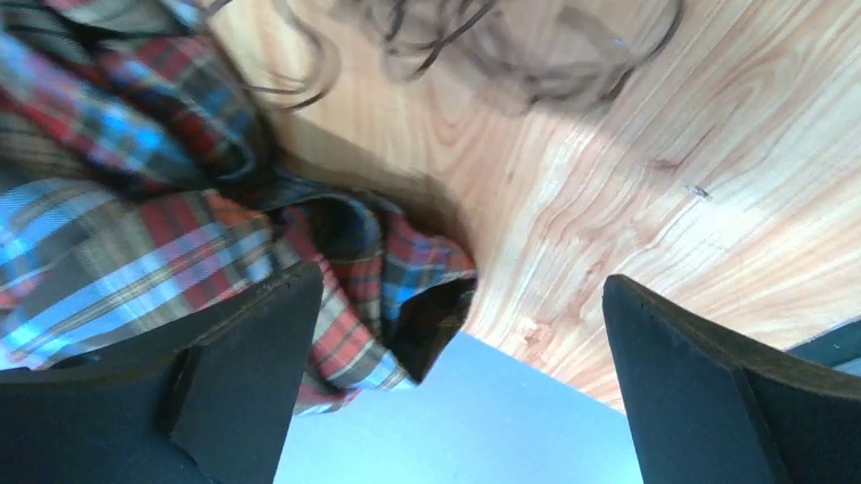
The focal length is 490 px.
Measured left/right from the fingertips, the plaid cloth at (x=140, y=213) sits 5 inches left.
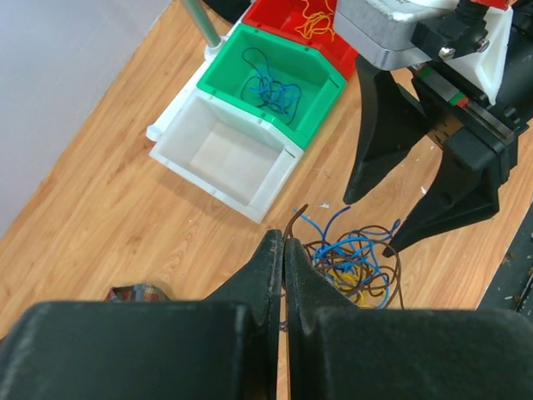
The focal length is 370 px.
Measured left/right from the fingertips, the plaid cloth at (x=143, y=292) sits 8 inches left.
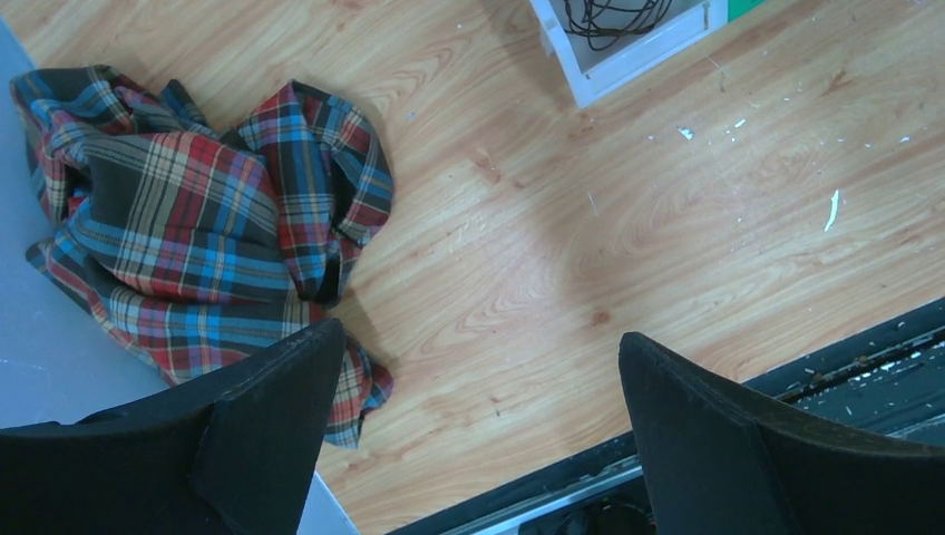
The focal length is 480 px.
Measured left/right from the fingertips, the plaid cloth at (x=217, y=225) sits 8 inches left.
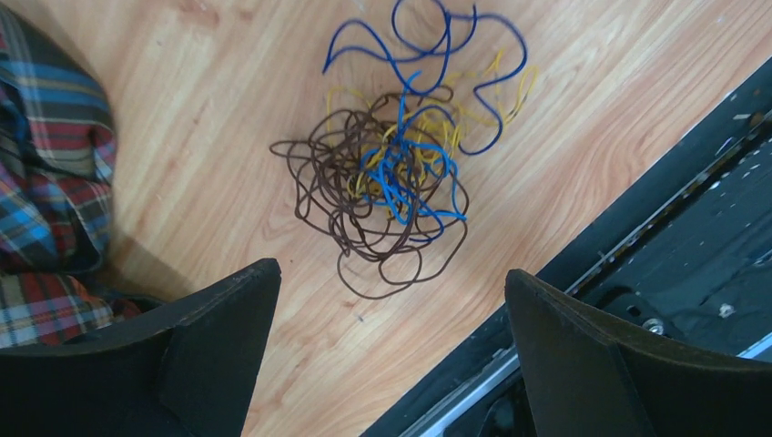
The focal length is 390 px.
Measured left/right from the fingertips, the plaid cloth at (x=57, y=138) sits 8 inches left.
